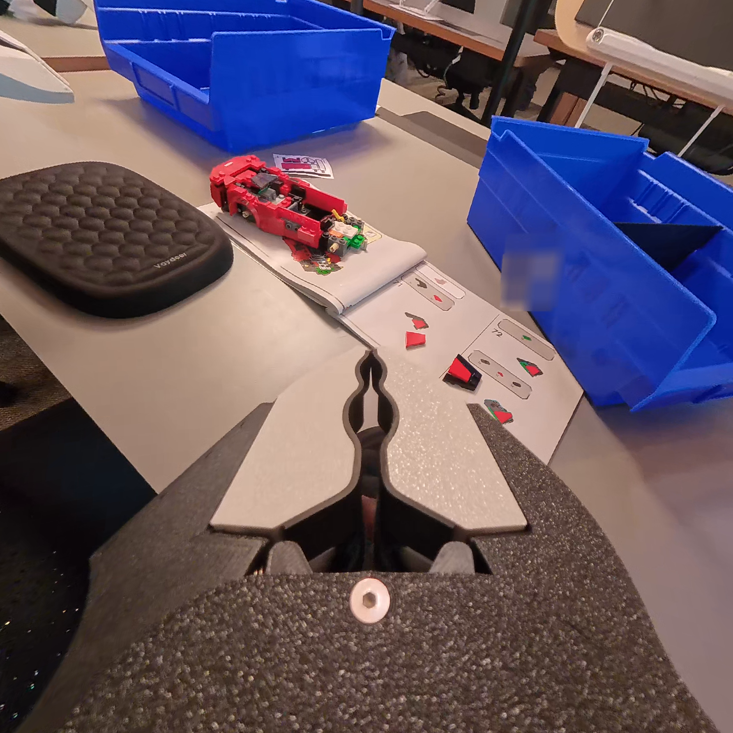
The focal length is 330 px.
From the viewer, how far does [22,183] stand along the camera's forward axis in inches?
10.77

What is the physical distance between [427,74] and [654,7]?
5.495 ft

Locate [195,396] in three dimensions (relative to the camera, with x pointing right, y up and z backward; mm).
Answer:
(-105, -19, -208)

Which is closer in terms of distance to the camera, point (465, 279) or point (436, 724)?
point (436, 724)

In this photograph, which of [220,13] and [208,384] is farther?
[220,13]

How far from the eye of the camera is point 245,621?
0.047 m

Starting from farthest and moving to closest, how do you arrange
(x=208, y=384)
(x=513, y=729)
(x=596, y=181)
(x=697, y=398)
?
1. (x=596, y=181)
2. (x=697, y=398)
3. (x=208, y=384)
4. (x=513, y=729)

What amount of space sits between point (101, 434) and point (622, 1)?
28.85 inches

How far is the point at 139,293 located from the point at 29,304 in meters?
0.072

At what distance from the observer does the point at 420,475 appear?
74mm

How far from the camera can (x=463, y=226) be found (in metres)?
0.395

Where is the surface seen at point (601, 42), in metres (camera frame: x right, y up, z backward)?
(0.290, 0.398, -0.405)

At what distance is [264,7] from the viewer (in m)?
0.506

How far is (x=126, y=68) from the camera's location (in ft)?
1.309

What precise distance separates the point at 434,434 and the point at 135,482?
287 millimetres

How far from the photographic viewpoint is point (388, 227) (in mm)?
366

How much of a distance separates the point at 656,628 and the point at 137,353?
0.342m

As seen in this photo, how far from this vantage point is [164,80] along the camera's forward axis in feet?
1.197

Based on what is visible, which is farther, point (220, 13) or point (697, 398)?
point (220, 13)

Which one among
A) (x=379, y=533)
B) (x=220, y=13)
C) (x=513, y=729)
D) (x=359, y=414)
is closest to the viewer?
(x=513, y=729)

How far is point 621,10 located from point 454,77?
58.89 inches

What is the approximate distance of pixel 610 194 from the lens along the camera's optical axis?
1.362ft

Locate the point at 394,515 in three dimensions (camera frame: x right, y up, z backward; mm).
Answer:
(6, -32, -71)
